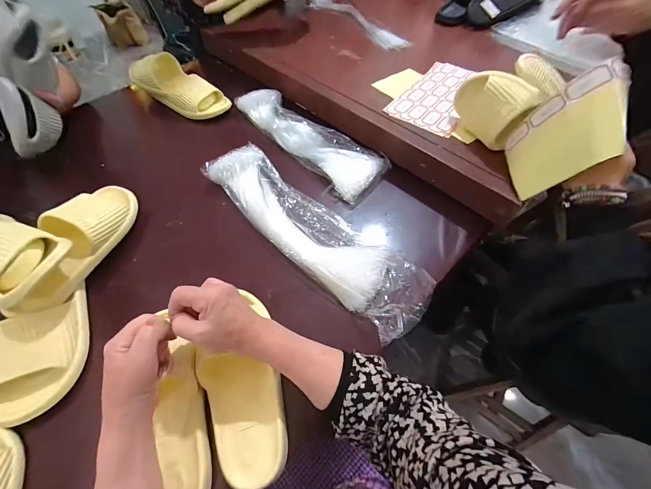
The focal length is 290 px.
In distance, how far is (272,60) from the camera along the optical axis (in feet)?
2.56

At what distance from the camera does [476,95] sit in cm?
55.6

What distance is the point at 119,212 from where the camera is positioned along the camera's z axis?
0.52m

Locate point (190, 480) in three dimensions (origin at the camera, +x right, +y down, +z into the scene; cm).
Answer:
(-15.3, 26.7, 33.4)

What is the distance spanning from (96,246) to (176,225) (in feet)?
0.42

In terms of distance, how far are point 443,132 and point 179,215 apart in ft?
1.81

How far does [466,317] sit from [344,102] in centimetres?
99.3

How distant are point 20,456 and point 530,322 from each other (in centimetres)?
83.8

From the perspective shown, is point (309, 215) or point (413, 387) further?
point (309, 215)

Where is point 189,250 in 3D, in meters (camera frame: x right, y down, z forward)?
(-0.252, 0.011, 0.541)

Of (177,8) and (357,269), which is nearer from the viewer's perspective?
(357,269)

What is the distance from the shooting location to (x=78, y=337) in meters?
0.42

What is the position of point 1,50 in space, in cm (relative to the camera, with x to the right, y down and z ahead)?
(-53.7, -32.2, 47.7)

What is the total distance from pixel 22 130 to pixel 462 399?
1.36 m

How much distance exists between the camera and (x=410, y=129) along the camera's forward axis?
61.0cm

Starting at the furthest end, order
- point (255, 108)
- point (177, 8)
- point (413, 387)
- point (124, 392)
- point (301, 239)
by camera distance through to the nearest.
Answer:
point (177, 8) → point (255, 108) → point (301, 239) → point (413, 387) → point (124, 392)

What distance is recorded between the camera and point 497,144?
54.5 centimetres

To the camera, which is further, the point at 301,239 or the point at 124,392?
the point at 301,239

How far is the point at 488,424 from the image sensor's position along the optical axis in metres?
0.99

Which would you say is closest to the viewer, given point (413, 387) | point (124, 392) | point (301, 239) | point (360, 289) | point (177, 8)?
point (124, 392)

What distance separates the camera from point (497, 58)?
0.88m

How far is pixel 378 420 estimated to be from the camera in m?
0.33

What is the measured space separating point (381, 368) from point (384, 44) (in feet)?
2.81
